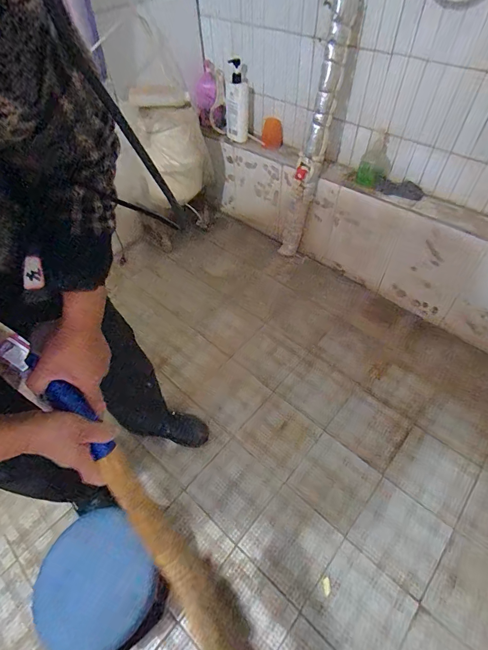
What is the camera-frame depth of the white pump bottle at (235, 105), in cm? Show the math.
Edges: (237, 57), (237, 142)
True size across the view ≈ 33.6 cm
Apparent size = 142 - 57 = 85 px
Focal length ≈ 340 px
Depth = focal length · true size / apparent size = 340 · 33.6 / 85 = 134.4 cm
